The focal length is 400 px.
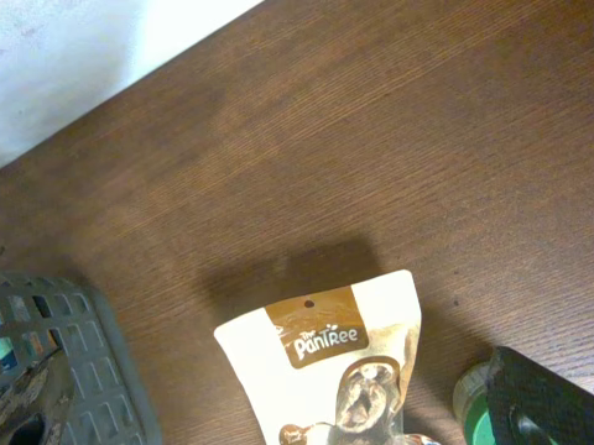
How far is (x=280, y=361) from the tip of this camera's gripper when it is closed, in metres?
0.25

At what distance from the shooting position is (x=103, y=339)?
387 millimetres

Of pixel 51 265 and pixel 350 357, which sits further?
pixel 51 265

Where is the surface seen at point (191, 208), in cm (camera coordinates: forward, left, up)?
(39.6, 10.6, 1.4)

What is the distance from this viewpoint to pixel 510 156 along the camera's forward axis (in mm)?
332

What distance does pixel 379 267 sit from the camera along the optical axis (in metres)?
0.35

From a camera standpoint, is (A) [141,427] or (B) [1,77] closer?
(B) [1,77]

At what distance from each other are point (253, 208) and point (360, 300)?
137 millimetres

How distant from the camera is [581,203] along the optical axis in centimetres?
31.8

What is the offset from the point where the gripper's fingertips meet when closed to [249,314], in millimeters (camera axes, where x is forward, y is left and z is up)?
(217, 34, -37)

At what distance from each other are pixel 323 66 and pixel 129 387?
1.182 feet

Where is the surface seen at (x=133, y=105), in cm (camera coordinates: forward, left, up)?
(42.1, 17.6, 12.5)

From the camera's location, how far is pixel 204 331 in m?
0.38

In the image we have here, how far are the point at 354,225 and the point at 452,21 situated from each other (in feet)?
0.65

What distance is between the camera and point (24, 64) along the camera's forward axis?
1.103ft

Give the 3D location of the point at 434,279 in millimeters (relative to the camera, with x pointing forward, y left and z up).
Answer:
(338, -115, -48)

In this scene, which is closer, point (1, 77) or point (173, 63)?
point (1, 77)

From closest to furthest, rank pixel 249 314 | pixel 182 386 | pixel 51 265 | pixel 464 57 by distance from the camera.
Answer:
pixel 249 314 → pixel 464 57 → pixel 182 386 → pixel 51 265

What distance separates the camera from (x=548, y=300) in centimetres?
31.8

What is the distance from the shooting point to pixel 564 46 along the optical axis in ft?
1.08

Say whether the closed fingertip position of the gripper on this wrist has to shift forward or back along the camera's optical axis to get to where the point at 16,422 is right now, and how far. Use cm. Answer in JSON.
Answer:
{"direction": "back", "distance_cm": 2.6}

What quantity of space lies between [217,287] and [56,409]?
0.31m

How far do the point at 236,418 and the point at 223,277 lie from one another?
0.13 metres

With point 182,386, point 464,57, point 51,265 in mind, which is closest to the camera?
point 464,57

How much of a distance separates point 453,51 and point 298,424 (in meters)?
0.34

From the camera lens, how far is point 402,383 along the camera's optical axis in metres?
0.31

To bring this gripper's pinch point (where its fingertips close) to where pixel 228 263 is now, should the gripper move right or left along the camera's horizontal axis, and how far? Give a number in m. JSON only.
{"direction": "left", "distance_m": 0.062}
